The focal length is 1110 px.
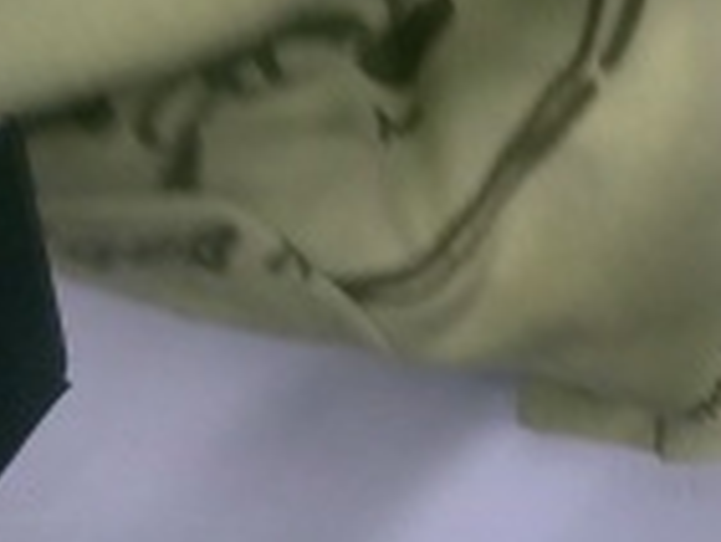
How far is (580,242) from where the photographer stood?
0.398ft

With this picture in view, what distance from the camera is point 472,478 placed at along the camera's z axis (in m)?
0.169

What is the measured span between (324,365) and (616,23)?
72 mm

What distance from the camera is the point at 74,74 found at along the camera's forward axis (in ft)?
0.318

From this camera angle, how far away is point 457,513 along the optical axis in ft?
0.559

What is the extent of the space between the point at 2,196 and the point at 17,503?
0.101m

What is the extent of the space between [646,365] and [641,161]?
29mm

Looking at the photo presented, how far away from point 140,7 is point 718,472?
0.381 feet

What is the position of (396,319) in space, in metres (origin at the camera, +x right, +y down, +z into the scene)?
(0.005, 0.005, 0.127)

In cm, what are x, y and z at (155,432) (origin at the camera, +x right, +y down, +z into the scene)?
(-2.9, 2.3, 17.1)

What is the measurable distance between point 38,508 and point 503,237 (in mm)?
90

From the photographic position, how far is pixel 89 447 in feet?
0.565

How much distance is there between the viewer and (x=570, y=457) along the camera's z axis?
6.58 inches

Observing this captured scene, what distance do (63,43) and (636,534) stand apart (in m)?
0.116

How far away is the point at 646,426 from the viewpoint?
0.149m

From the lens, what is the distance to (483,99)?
119 millimetres

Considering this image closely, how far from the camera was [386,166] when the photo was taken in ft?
0.384

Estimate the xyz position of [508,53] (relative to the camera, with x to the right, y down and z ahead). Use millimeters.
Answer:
(16, -23, 118)
